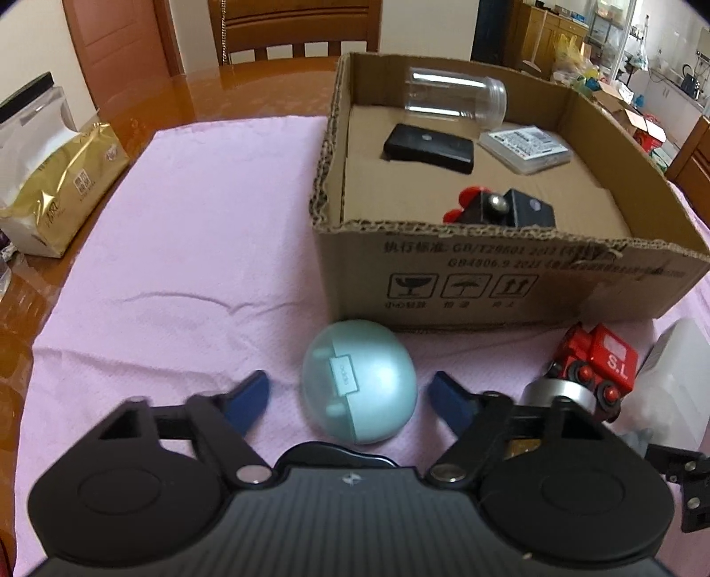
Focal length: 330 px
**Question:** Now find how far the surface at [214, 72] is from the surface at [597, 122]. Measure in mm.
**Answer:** 546 millimetres

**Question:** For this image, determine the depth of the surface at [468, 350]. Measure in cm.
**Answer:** 16.8 centimetres

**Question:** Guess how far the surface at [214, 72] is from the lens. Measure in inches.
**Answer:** 16.5 inches

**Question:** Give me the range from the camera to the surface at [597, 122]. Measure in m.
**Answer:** 0.221 metres

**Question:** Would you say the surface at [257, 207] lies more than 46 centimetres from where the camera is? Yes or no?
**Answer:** no

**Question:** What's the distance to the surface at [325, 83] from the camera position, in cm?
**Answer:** 35.8 centimetres

